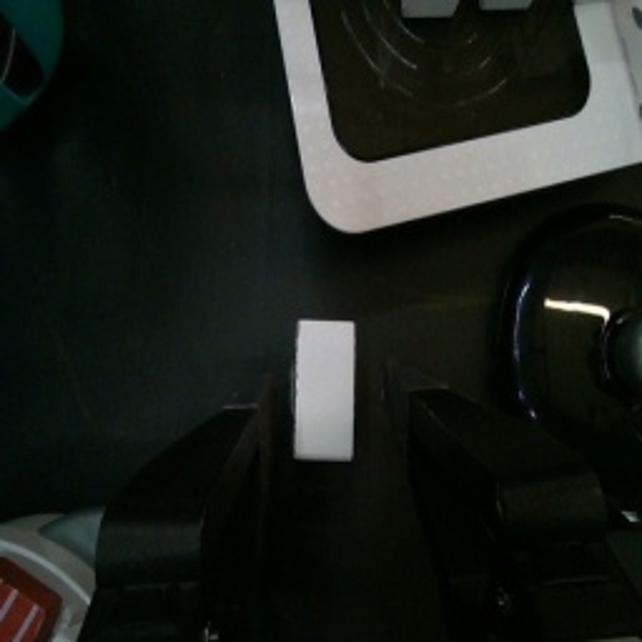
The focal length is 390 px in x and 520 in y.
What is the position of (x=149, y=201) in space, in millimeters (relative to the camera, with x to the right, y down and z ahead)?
(-76, -40, 171)

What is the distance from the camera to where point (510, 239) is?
182 mm

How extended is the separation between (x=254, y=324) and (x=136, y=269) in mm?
54

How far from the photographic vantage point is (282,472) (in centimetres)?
16.5

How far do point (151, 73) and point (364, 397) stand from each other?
14.5 cm

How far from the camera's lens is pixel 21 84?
157 mm

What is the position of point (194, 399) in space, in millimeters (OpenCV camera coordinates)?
(-54, 24, 165)

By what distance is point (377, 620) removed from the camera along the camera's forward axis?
16.3 centimetres

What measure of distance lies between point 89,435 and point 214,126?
11.3 centimetres

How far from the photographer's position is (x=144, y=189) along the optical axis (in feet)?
0.56

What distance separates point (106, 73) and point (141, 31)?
0.071 feet

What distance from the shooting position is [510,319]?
0.17 metres

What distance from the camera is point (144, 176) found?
17.2cm

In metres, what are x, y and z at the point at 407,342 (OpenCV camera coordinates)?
(0.038, 0.006, 0.174)

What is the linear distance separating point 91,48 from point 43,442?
13.1 cm

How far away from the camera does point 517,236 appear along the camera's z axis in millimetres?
182

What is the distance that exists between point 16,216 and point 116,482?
96mm

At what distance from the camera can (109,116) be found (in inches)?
6.81
